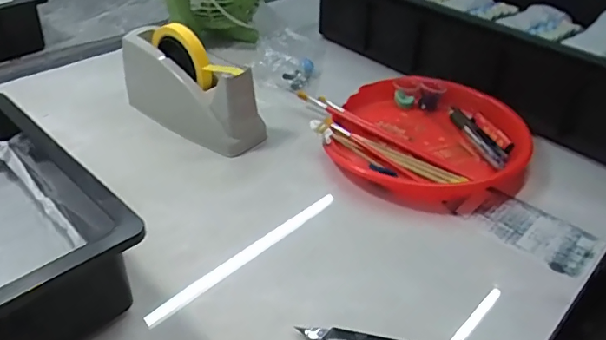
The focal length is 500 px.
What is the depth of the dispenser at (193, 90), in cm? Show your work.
Endpoints: (121, 42), (266, 138)
Physical span ≈ 22.5 cm
Span in pixels = √((266 - 121)² + (138 - 42)²) = 174 px
Distance from the camera = focal length · physical span / span in pixels = 500 · 22.5 / 174 = 64.7 cm
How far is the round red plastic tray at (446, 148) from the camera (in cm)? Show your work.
Endpoints: (342, 106), (530, 162)
Physical span ≈ 24.4 cm
Span in pixels = √((530 - 342)² + (162 - 106)²) = 196 px
Distance from the camera = focal length · physical span / span in pixels = 500 · 24.4 / 196 = 62.2 cm
